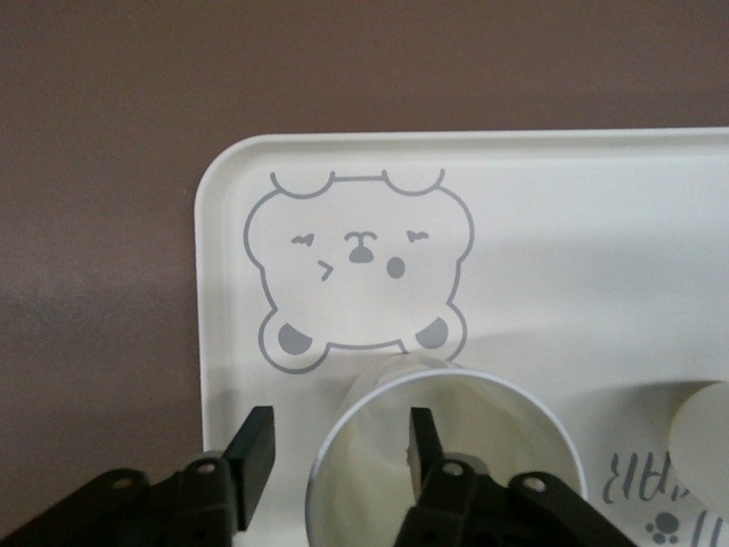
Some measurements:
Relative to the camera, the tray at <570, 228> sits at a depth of 20.5cm.
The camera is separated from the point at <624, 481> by 20.5cm.
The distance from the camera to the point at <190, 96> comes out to 20.0cm.
